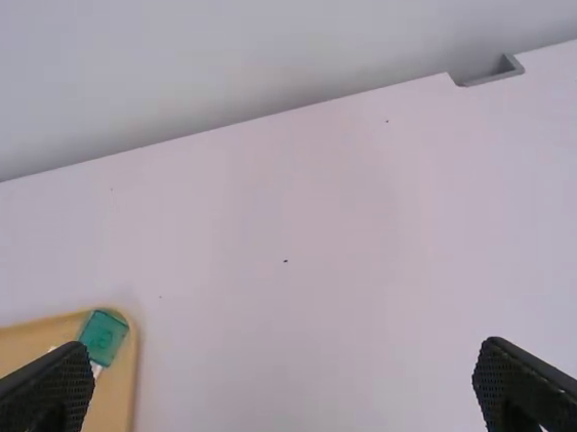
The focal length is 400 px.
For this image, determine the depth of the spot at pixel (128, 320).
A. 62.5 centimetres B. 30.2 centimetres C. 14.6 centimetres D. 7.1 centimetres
B. 30.2 centimetres
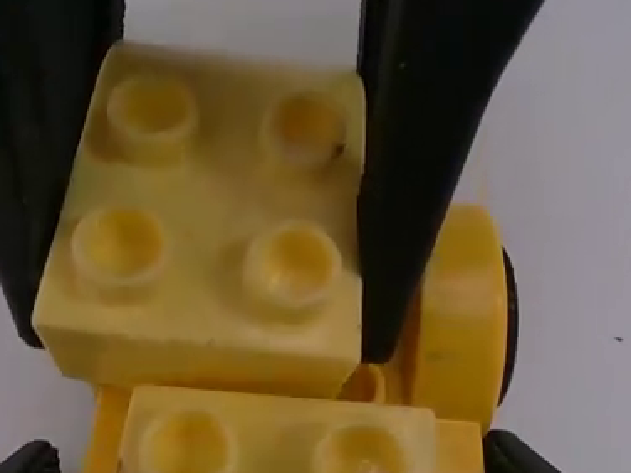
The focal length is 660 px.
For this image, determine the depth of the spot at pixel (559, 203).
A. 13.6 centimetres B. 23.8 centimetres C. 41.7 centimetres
A. 13.6 centimetres
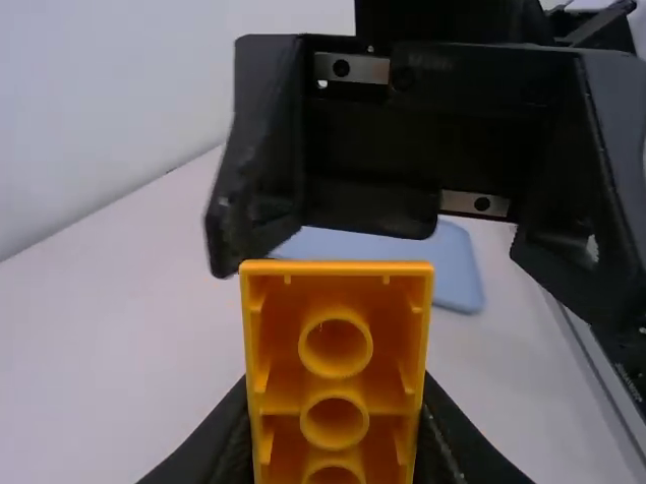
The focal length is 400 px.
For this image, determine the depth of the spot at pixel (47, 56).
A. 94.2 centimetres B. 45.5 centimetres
B. 45.5 centimetres
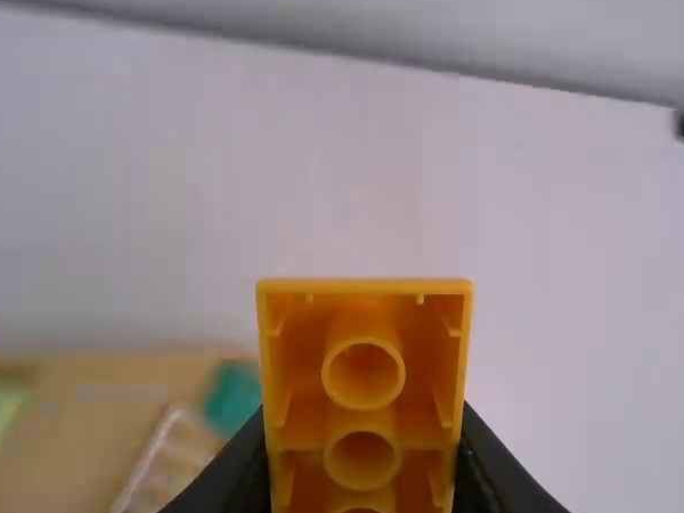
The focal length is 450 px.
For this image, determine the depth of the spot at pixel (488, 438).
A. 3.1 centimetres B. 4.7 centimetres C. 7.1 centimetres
C. 7.1 centimetres
